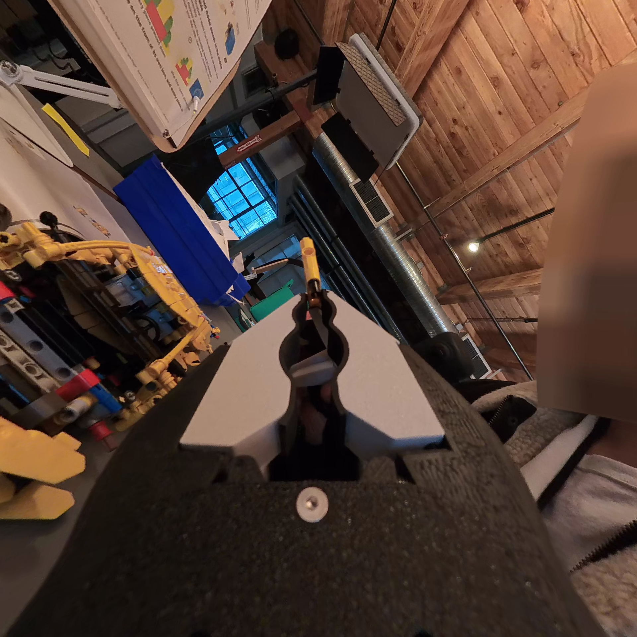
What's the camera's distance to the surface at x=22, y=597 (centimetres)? About 8.7 centimetres.
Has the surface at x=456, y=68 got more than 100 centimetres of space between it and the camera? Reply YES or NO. YES.
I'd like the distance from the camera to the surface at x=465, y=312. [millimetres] About 4515 millimetres.
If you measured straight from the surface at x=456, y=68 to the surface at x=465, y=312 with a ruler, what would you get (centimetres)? About 323.8 centimetres.
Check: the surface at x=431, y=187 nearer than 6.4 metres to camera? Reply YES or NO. YES.
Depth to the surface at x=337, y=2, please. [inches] About 114.6 inches.
